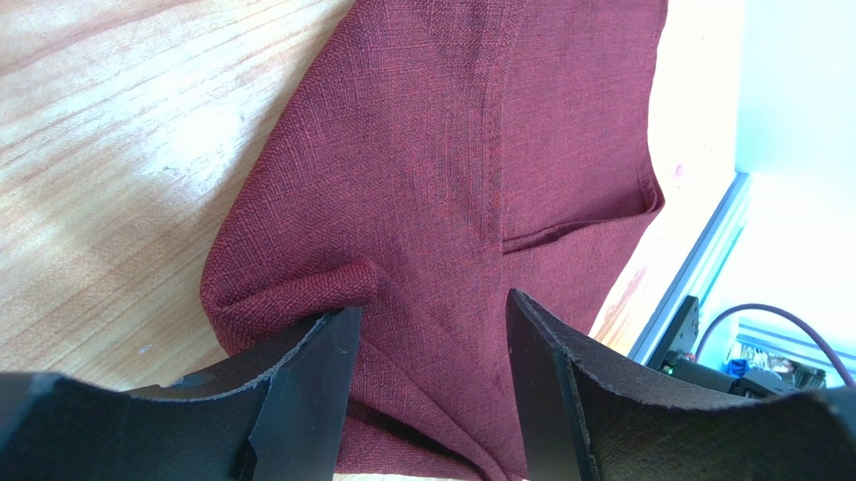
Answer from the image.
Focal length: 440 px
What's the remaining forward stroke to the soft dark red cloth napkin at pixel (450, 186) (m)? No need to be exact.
0.05 m
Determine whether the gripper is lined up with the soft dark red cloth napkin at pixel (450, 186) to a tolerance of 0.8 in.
yes
